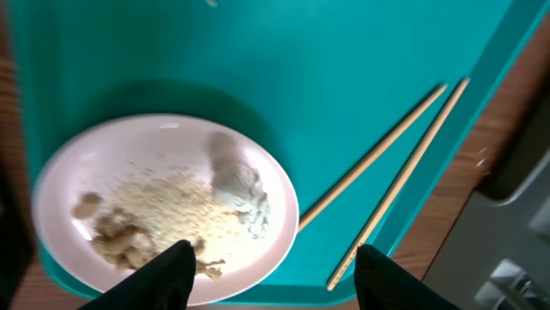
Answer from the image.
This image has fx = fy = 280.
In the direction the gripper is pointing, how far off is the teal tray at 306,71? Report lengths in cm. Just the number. 12.4
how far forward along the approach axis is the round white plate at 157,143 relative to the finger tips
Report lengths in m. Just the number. 0.104
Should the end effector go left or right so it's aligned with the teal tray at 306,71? right
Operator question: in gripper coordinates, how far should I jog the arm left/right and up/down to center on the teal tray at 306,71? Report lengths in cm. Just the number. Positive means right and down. 2.1, -4.0
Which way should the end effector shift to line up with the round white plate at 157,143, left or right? left
